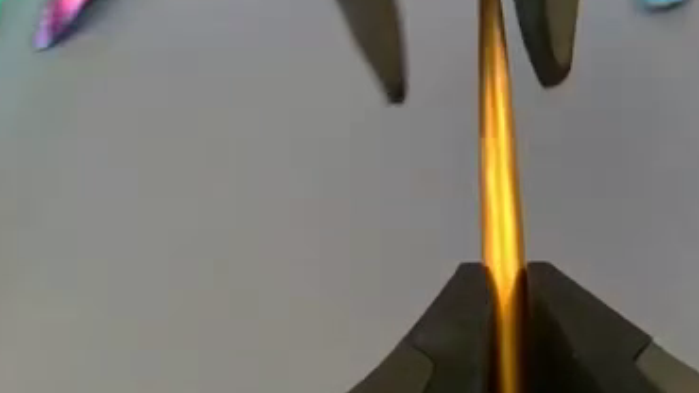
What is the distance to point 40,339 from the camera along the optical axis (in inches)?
10.38

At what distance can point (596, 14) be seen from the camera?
244 millimetres

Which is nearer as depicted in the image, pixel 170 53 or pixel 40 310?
pixel 40 310

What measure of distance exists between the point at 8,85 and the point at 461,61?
0.918 feet

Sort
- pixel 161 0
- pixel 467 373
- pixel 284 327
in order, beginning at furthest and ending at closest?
pixel 161 0 > pixel 284 327 > pixel 467 373

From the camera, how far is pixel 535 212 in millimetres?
205

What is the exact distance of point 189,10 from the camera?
0.364 meters

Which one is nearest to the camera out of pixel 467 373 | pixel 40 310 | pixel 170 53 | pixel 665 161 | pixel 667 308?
pixel 467 373

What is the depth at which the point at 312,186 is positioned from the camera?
25.2 centimetres

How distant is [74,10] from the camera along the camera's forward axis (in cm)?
40.0

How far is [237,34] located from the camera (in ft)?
1.092

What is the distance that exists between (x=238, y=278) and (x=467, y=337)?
0.176 m

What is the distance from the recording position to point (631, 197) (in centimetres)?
19.3

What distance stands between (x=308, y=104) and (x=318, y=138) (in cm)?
2.3

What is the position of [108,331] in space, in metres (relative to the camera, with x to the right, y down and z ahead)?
(-0.090, 0.052, 0.252)

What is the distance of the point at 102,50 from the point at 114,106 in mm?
57

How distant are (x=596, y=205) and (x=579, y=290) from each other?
11.9 centimetres

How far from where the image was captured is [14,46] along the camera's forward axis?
0.417 m

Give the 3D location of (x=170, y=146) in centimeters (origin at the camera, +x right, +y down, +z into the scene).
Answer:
(-8.1, -2.4, 30.1)

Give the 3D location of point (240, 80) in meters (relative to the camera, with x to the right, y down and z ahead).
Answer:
(-0.051, -0.057, 0.309)

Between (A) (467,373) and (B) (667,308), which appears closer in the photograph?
(A) (467,373)

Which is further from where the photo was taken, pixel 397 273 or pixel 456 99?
pixel 456 99

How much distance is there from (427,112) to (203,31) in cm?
15.7
